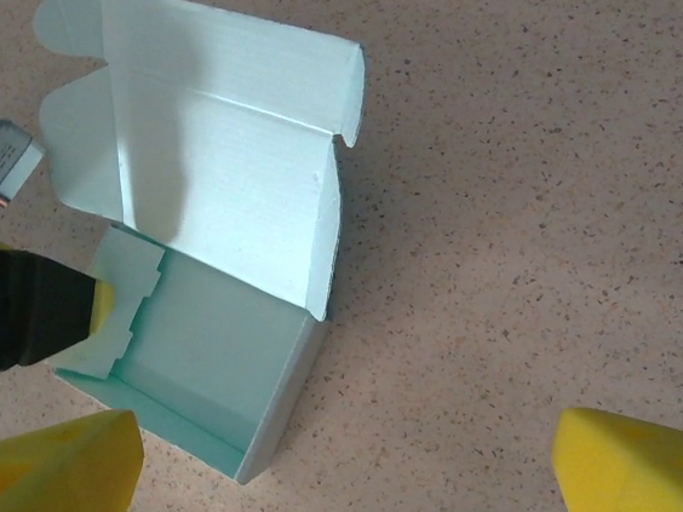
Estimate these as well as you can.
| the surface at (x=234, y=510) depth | 29.3 cm |
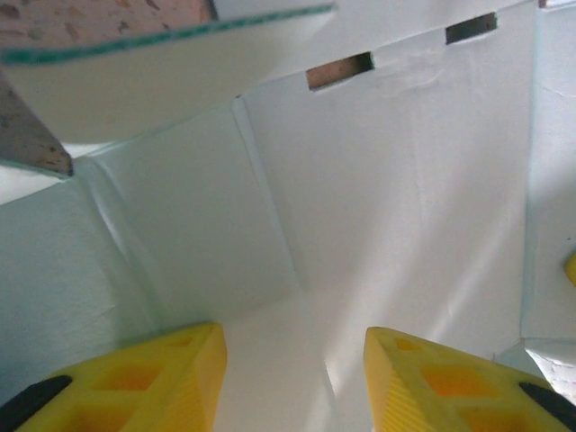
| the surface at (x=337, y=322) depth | 11.5 cm |
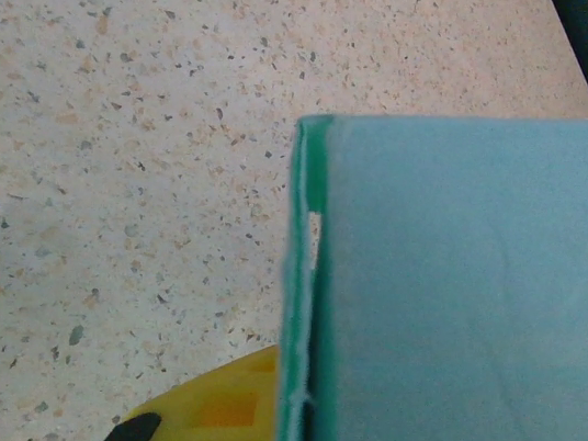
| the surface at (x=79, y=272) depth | 12.4 cm |
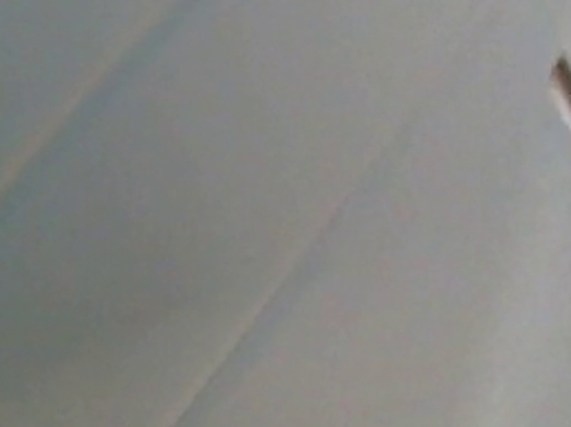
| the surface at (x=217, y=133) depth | 10.7 cm |
